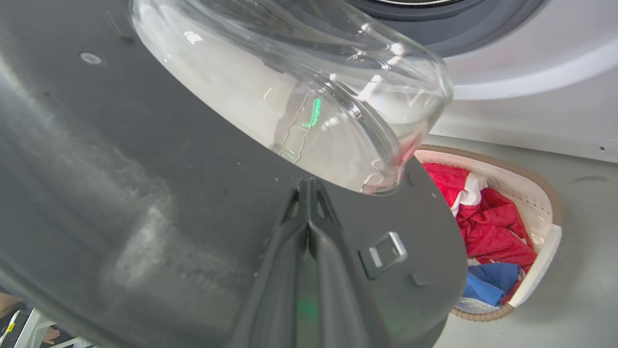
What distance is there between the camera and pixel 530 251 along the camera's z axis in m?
0.397

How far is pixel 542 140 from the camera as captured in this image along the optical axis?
396 mm

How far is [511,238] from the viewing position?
42.3 centimetres

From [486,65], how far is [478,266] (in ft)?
0.980

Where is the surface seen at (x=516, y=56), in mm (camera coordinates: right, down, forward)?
(229, -130, 268)

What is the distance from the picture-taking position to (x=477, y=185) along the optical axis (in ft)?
1.499

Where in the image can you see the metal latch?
[386,251]

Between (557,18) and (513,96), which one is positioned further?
(513,96)

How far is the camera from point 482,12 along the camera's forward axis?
0.812 feet

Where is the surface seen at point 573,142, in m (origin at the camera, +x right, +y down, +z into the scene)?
(0.394, -0.046, 0.358)

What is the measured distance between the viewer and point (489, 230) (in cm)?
45.1

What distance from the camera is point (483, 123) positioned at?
0.426m

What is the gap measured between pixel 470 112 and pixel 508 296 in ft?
0.915

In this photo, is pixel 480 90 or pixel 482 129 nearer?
pixel 480 90

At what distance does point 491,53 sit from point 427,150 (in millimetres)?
228

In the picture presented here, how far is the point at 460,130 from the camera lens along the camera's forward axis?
49.1 cm

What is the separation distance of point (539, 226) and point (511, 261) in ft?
0.240

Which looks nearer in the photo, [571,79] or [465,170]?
[571,79]
